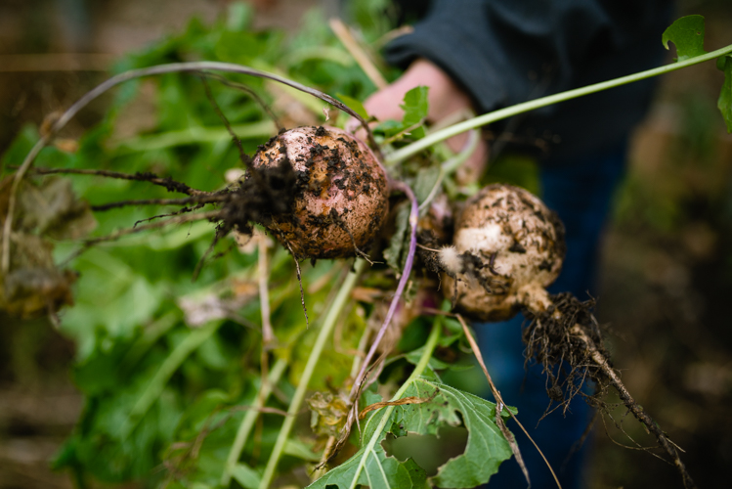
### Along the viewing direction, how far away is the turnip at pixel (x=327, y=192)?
23.8cm

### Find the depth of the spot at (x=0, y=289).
28.1cm

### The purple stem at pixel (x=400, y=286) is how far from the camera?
24.7cm

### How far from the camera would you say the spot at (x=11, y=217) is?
27.9cm

